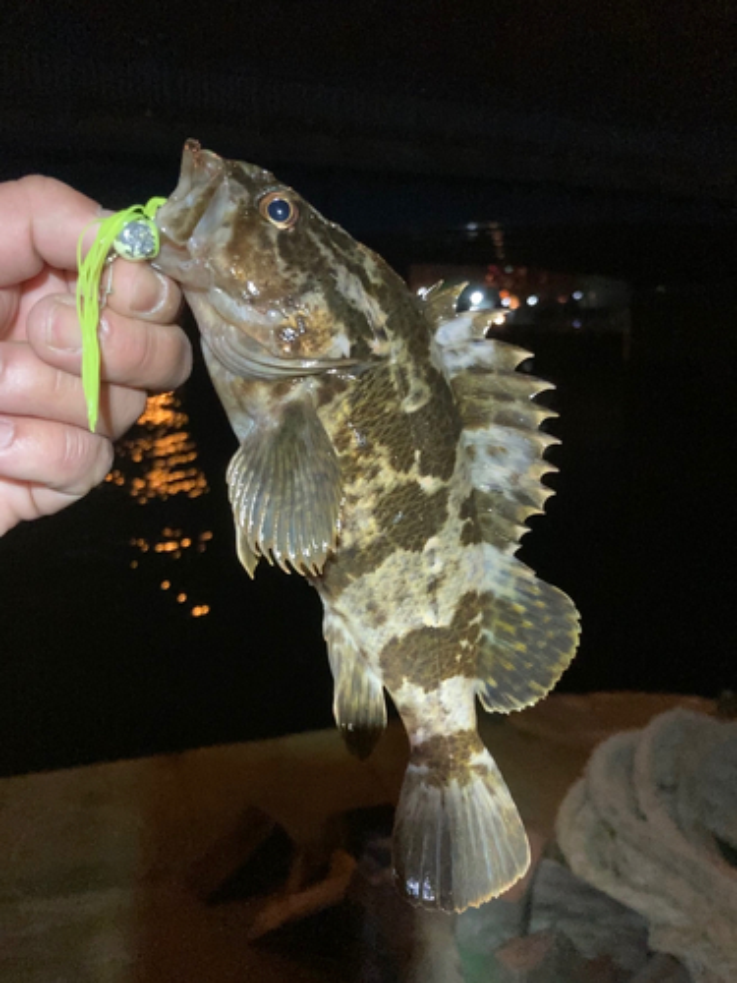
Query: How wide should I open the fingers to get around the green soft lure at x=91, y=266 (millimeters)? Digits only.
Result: 17
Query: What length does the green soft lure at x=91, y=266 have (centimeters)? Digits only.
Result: 5.1
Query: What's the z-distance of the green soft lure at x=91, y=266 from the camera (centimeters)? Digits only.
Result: 16.0
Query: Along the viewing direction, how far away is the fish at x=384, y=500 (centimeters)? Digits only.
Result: 18.1
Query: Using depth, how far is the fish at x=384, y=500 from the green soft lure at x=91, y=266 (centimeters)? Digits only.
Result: 8.8
